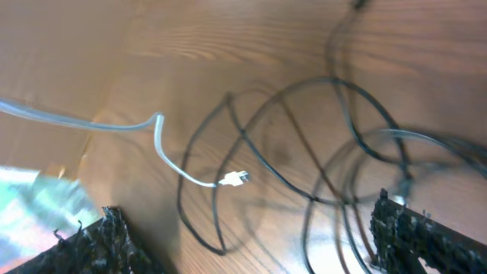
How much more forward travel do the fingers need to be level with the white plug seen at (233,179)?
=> about 24.2cm
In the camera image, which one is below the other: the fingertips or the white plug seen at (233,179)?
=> the fingertips
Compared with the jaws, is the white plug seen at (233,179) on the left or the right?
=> left
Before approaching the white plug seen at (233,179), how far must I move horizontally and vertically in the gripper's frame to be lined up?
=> 1.3cm left, 14.4cm down
